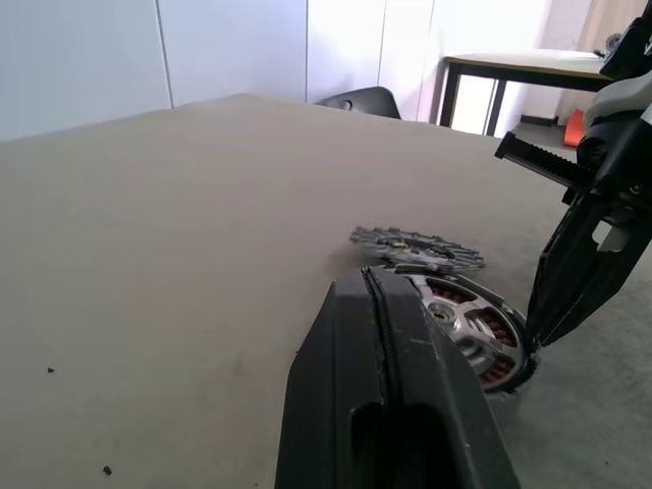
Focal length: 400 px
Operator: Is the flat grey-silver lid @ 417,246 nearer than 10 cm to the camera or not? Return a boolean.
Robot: False
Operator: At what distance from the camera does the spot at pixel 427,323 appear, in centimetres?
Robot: 7.0
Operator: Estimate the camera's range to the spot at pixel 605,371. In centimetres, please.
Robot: 19.7
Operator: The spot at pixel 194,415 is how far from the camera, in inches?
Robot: 6.8
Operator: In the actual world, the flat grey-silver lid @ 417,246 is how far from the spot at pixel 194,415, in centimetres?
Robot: 16.5
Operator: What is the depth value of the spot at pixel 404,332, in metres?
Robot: 0.067
